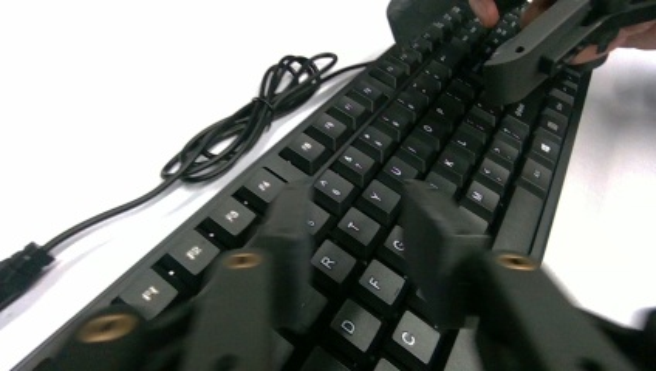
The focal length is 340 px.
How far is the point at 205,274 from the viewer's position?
118 mm

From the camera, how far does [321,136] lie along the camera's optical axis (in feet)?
0.54

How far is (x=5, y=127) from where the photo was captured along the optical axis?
0.542 ft

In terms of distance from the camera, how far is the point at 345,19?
27.6cm

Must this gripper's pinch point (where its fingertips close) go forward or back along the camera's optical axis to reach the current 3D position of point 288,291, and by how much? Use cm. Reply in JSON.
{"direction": "back", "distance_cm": 3.8}

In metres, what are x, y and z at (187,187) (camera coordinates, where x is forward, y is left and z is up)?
(0.160, 0.067, -0.001)

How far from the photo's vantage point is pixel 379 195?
0.15 meters

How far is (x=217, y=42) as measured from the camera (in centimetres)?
23.3

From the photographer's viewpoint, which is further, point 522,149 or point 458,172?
point 522,149

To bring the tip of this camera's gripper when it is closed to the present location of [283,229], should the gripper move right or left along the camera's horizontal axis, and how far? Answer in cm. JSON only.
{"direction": "left", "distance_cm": 2.0}

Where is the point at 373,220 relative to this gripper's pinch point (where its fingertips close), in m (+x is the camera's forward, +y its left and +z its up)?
(0.027, -0.009, -0.007)

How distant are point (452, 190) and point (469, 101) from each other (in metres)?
0.07

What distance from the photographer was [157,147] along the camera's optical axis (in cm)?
17.2

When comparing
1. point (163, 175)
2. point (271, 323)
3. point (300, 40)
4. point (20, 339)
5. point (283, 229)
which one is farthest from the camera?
point (300, 40)

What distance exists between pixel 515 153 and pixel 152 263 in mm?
179

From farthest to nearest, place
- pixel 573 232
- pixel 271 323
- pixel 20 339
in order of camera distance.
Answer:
pixel 573 232
pixel 20 339
pixel 271 323

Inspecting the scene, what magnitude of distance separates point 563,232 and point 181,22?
0.916 feet

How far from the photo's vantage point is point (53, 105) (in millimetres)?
178

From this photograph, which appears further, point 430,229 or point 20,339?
point 20,339

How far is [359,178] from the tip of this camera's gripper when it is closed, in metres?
0.04

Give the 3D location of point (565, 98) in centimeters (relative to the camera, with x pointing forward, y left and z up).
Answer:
(22.3, -15.9, 5.9)

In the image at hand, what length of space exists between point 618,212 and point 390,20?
0.17 m

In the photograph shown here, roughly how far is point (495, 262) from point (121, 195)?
155 millimetres

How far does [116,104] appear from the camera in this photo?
185 mm

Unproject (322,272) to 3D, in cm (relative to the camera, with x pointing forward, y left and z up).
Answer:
(12.4, 0.2, -3.2)

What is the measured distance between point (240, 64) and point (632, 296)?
25.2 cm
